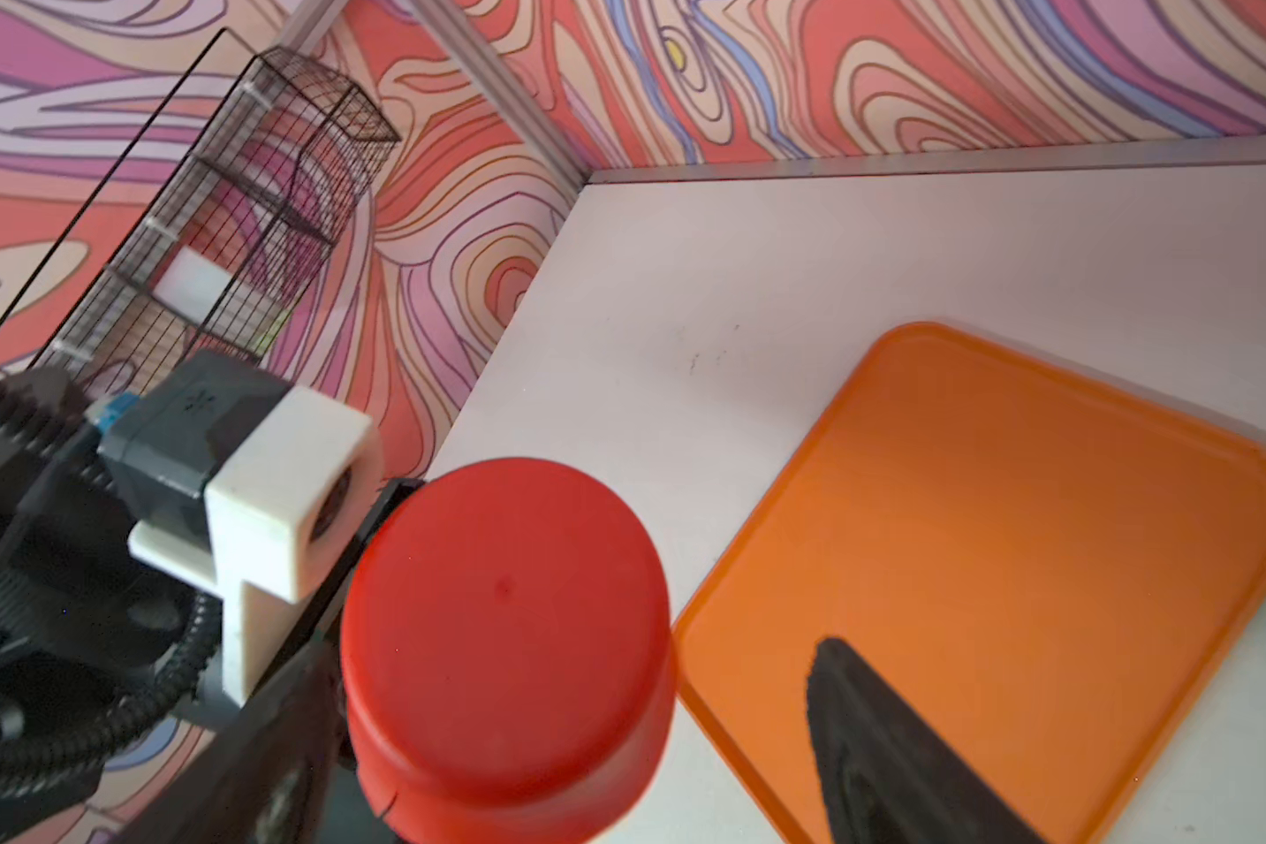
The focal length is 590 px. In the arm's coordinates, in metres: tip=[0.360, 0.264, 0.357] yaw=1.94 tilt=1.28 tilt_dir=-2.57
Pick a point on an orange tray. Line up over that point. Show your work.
Orange tray: at (1040, 541)
Spot straight below the gripper: (614, 689)
Error right in the image ≈ 0.094 m
Error up in the image ≈ 0.128 m
Image right, in the arm's axes = (cos(yaw), sin(yaw)) = (cos(1.94), sin(1.94)) = (-0.361, 0.933)
Image up, in the arm's axes = (-sin(yaw), cos(yaw)) = (-0.933, -0.361)
Move = error right × image right + error up × image up = 0.094 × (-0.361, 0.933) + 0.128 × (-0.933, -0.361) = (-0.153, 0.041) m
Target = tip + move = (0.360, 0.264) + (-0.153, 0.041) = (0.207, 0.305) m
Distance to move = √((-0.153)² + 0.041²) = 0.158 m
Lined up already (within 0.02 m)? 0.158 ≥ 0.02, so no
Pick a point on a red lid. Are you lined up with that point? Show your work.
Red lid: at (510, 618)
Spot straight below the gripper: (614, 689)
Error right in the image ≈ -0.015 m
Error up in the image ≈ 0.010 m
Image right, in the arm's axes = (cos(yaw), sin(yaw)) = (cos(1.94), sin(1.94)) = (-0.361, 0.933)
Image up, in the arm's axes = (-sin(yaw), cos(yaw)) = (-0.933, -0.361)
Move = error right × image right + error up × image up = -0.015 × (-0.361, 0.933) + 0.010 × (-0.933, -0.361) = (-0.004, -0.018) m
Target = tip + move = (0.360, 0.264) + (-0.004, -0.018) = (0.356, 0.246) m
Distance to move = √((-0.004)² + (-0.018)²) = 0.018 m
Lined up (within 0.02 m)? 0.018 < 0.02, so yes
